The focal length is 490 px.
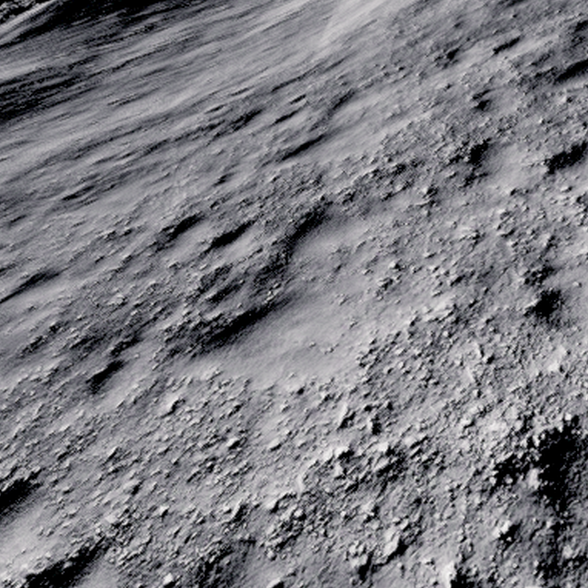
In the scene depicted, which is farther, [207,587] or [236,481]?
[236,481]

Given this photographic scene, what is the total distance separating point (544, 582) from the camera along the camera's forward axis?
2.28 m

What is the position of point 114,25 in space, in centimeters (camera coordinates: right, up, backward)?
(-919, 1403, -2686)

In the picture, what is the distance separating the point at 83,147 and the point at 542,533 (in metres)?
12.3

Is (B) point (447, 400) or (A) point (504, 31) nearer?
(B) point (447, 400)

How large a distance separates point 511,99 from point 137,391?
19.4 feet

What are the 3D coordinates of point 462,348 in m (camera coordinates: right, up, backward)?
(1.28, -0.41, -3.61)

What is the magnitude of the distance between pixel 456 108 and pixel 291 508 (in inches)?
234

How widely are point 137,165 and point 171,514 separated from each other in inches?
313

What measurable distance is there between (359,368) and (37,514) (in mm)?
2652

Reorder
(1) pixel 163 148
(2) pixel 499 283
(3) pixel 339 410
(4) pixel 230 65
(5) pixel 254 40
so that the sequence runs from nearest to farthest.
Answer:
(3) pixel 339 410 < (2) pixel 499 283 < (1) pixel 163 148 < (4) pixel 230 65 < (5) pixel 254 40

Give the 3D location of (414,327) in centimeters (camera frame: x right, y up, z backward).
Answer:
(101, -27, -398)

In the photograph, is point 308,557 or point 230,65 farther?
point 230,65

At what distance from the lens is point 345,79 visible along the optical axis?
9.92 m

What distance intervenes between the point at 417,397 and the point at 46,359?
4174mm

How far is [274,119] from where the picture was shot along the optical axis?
9684 millimetres

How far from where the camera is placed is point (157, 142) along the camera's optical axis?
35.5ft

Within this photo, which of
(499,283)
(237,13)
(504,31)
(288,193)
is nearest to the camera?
(499,283)

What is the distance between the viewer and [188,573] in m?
3.09

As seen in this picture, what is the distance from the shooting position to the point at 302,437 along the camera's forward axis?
3.55 metres

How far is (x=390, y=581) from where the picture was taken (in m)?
2.58

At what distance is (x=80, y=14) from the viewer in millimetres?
31489

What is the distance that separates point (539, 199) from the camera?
4654 millimetres
